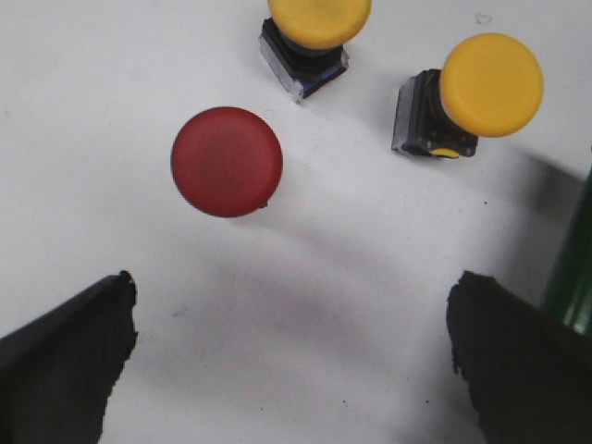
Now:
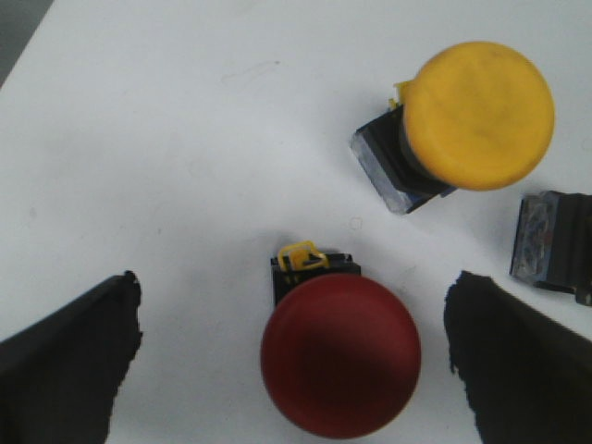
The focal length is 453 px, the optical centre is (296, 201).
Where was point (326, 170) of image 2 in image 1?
[242, 72]
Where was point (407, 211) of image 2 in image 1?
[303, 96]
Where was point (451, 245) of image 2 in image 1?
[345, 128]
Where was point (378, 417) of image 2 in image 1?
[254, 198]
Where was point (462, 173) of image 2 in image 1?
[307, 34]
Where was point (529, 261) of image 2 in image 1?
[400, 133]
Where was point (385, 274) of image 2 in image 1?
[293, 152]
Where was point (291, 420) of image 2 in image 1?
[195, 203]
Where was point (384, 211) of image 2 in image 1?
[290, 103]
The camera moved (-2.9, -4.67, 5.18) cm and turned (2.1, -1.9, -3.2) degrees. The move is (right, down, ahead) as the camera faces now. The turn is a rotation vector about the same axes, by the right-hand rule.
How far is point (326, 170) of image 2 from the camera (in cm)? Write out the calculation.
Same point in image 1: (242, 72)
Lens distortion: small
With the camera's turn undone = (242, 72) rotated by (-2.1, 1.9, 3.2) degrees = (264, 88)
Shift in y = 88 - 170 = -82 px
Pixels from centre = 88 - 201 = -113 px
Depth = (focal length * move down - pixels from centre * move ahead) / shift = (453 * (-4.67) - (-113) * 5.18) / (-82) = (-2115.51 - (-585.34)) / (-82) = -1530.17 / (-82) = 18.7 cm
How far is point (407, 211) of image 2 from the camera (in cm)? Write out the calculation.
Same point in image 1: (303, 96)
Lens distortion: small
With the camera's turn undone = (303, 96) rotated by (-2.1, 1.9, 3.2) degrees = (323, 114)
Shift in y = 114 - 211 = -97 px
Pixels from centre = 114 - 201 = -87 px
Depth = (focal length * move down - pixels from centre * move ahead) / shift = (453 * (-4.67) - (-87) * 5.18) / (-97) = (-2115.51 - (-450.66)) / (-97) = -1664.85 / (-97) = 17.2 cm
